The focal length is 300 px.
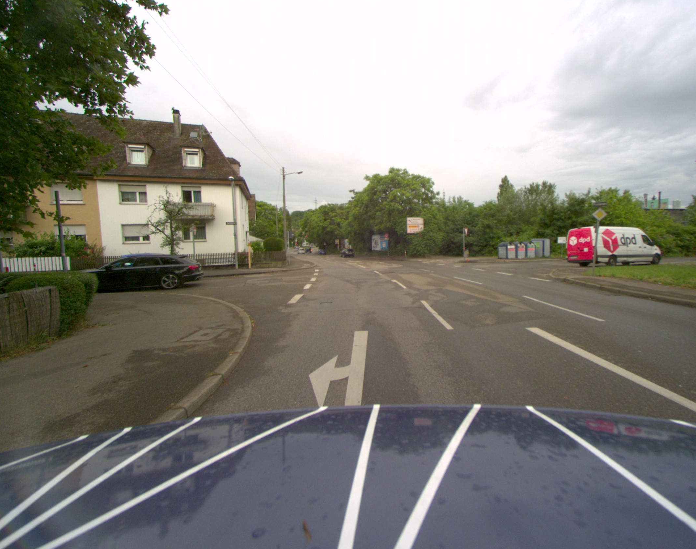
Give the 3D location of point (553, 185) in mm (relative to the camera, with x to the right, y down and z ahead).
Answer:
(26479, -11315, 34884)

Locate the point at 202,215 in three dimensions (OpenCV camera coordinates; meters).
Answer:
(-10.59, -4.44, 23.07)

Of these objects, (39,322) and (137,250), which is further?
(137,250)

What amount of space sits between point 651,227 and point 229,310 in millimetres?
39802

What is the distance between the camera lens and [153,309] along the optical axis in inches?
348

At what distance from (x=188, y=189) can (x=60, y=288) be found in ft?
67.4

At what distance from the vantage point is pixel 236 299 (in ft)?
35.5

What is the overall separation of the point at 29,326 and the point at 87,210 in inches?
880

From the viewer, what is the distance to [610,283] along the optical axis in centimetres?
1033

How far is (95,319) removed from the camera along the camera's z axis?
783 centimetres

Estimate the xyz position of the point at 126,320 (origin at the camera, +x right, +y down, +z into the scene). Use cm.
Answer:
(-511, 104, 766)

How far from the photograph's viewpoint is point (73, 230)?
73.6 ft

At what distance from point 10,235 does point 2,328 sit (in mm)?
2571

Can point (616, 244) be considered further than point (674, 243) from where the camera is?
No

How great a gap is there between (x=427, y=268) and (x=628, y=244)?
12.9 metres

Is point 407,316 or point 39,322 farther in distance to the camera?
point 407,316

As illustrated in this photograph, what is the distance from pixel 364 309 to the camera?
27.3ft

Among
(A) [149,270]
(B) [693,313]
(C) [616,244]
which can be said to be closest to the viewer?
(B) [693,313]

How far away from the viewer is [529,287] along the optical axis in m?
11.2

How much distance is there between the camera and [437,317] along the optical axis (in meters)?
7.02

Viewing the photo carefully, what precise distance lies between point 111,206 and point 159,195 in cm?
303

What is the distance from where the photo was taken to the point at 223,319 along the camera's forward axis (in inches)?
294

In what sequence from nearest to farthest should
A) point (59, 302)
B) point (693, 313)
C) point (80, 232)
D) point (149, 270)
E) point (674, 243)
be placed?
point (59, 302)
point (693, 313)
point (149, 270)
point (80, 232)
point (674, 243)
